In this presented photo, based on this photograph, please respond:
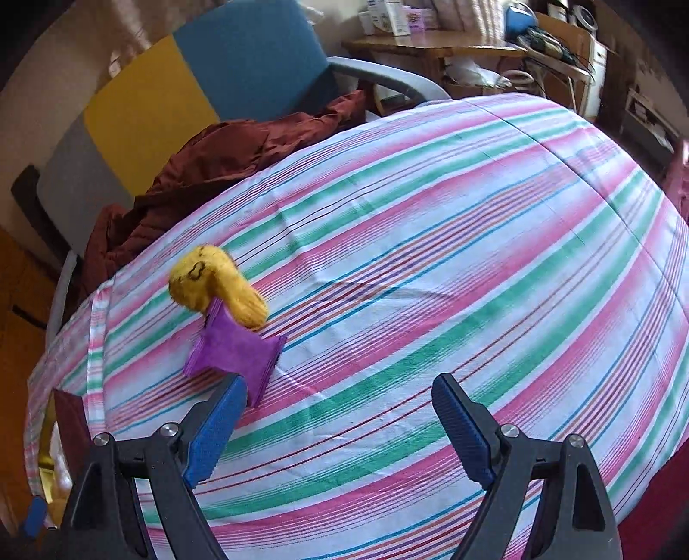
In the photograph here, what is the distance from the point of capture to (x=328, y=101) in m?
0.64

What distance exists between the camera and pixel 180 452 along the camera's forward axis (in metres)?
0.06

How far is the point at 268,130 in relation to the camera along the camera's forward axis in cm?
38.6

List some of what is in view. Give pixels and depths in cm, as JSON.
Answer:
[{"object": "yellow plush toy", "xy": [215, 289], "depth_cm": 16.6}]

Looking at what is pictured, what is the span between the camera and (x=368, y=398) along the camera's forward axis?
15.6 cm

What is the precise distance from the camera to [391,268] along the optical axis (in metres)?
0.19

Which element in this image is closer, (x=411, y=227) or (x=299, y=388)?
(x=299, y=388)

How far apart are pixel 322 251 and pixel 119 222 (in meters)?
0.48

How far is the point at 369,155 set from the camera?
25.8 cm

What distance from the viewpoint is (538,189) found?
0.19m

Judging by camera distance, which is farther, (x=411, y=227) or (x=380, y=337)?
(x=411, y=227)

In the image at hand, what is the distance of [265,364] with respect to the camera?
173mm

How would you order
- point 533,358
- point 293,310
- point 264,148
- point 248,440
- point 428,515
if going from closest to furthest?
point 428,515 → point 533,358 → point 248,440 → point 293,310 → point 264,148

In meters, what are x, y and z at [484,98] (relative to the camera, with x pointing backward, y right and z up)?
(-0.280, 0.231, 0.321)

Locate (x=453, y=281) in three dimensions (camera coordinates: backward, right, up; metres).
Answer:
(-0.174, 0.081, 0.014)

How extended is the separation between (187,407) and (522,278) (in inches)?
11.08

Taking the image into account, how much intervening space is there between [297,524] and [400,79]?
0.66 metres

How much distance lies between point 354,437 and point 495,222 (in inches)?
7.66
